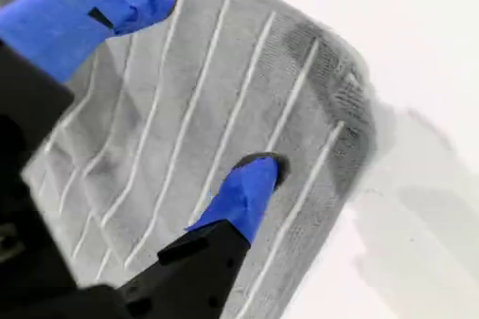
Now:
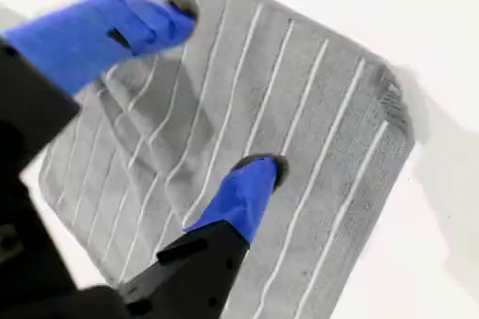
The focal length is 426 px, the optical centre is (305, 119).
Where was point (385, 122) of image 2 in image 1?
[341, 121]
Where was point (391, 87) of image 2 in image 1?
[349, 78]
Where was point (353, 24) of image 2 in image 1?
out of view
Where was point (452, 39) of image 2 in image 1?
[428, 20]
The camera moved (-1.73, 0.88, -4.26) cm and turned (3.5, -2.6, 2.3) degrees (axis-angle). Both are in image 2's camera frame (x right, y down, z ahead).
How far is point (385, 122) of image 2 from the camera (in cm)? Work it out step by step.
Match in image 1: (341, 121)
Lens distortion: small
Without the rotation = (341, 121) rotated by (-3.5, 2.6, -2.3) degrees = (361, 145)
Parallax in x = 361 - 385 = -24 px
Pixels from centre = 361 - 305 = 56 px
Depth = (focal length × move right - pixels from centre × move ahead) / parallax = (426 × (-1.73) - 56 × (-4.26)) / (-24) = (-736.98 - (-238.56)) / (-24) = -498.42 / (-24) = 20.8 cm
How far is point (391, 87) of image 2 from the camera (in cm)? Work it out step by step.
Match in image 1: (349, 78)
Lens distortion: small
Without the rotation = (349, 78) rotated by (-3.5, 2.6, -2.3) degrees = (367, 102)
Parallax in x = 367 - 391 = -24 px
Pixels from centre = 367 - 305 = 62 px
Depth = (focal length × move right - pixels from centre × move ahead) / parallax = (426 × (-1.73) - 62 × (-4.26)) / (-24) = (-736.98 - (-264.12)) / (-24) = -472.86 / (-24) = 19.7 cm
